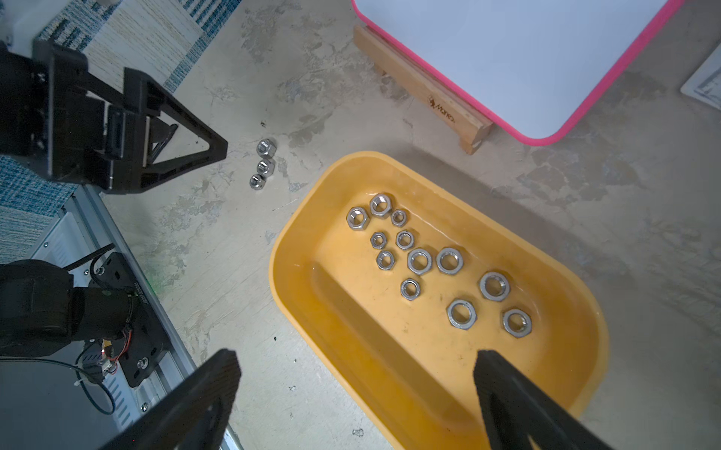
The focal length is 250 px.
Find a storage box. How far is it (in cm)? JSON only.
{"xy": [284, 272], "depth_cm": 25.7}
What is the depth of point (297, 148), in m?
0.36
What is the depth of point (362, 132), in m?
0.33
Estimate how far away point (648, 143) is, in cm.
22.8
